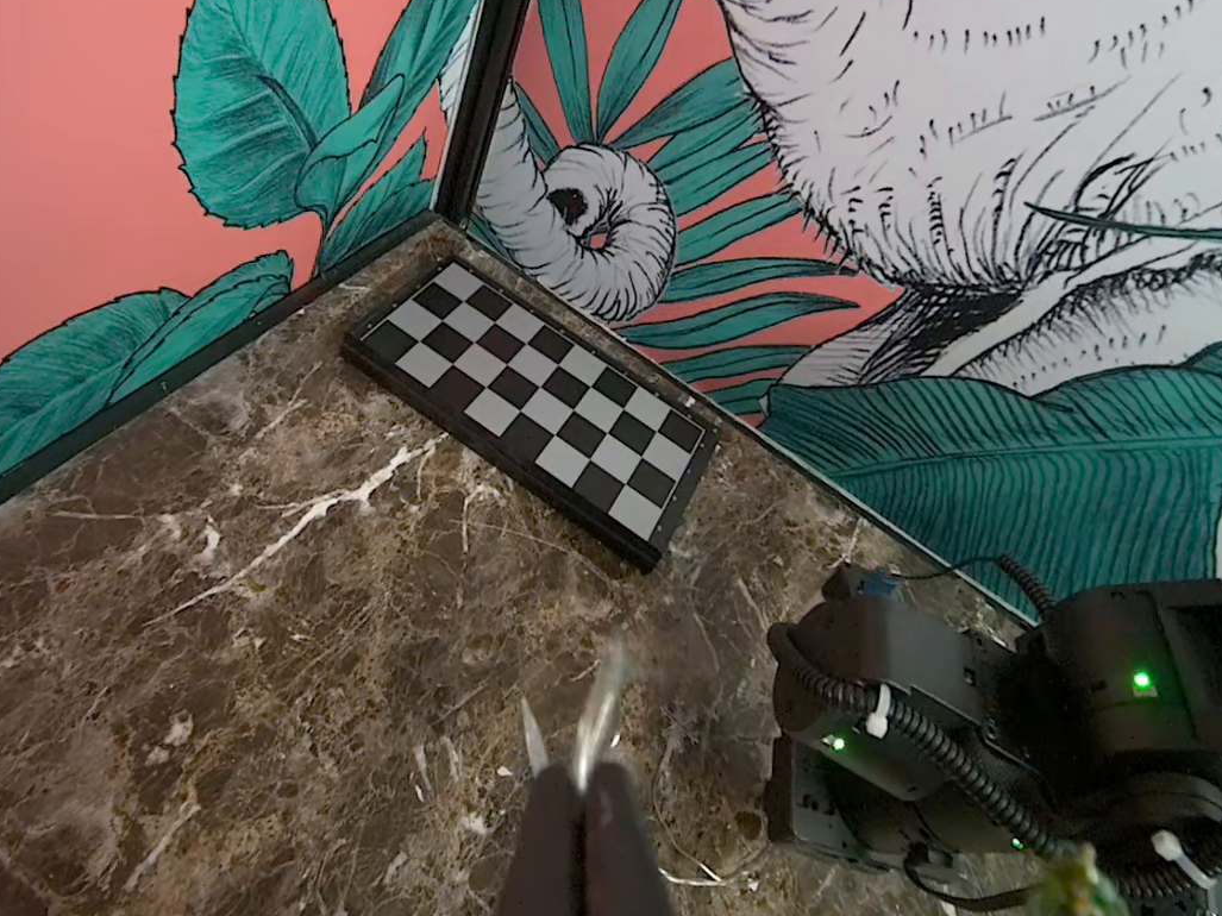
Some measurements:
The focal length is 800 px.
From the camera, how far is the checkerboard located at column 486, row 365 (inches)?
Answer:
25.0 inches.
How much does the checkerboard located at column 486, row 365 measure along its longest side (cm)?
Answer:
27.4 centimeters.
